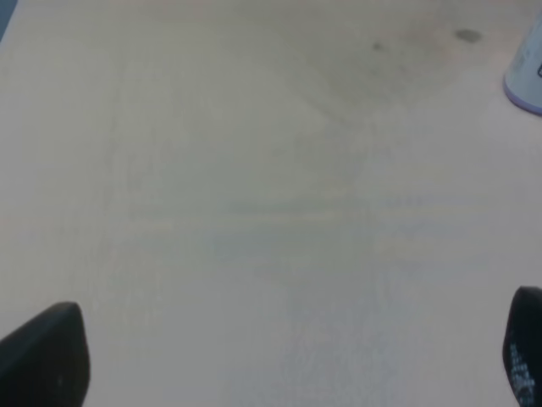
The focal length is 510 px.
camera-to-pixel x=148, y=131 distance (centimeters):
42.5
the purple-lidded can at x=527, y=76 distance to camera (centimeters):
43.4
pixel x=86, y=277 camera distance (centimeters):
35.7
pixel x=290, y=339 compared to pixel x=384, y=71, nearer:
pixel x=290, y=339
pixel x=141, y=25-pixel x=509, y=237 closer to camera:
pixel x=509, y=237
